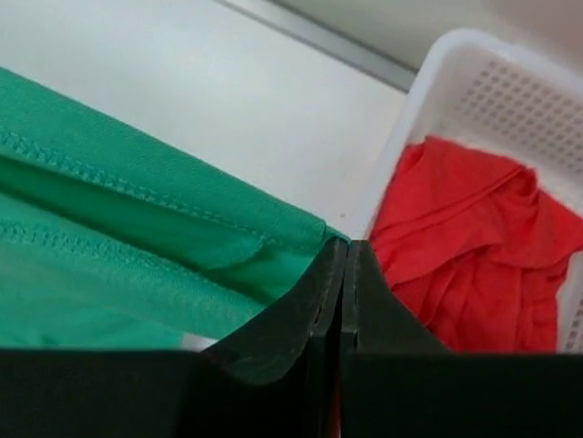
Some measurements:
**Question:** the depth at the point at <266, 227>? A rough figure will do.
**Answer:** Roughly 15 centimeters

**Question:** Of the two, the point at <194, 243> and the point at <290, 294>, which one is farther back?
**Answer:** The point at <194, 243>

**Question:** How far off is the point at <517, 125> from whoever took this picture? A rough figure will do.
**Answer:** Roughly 50 centimeters

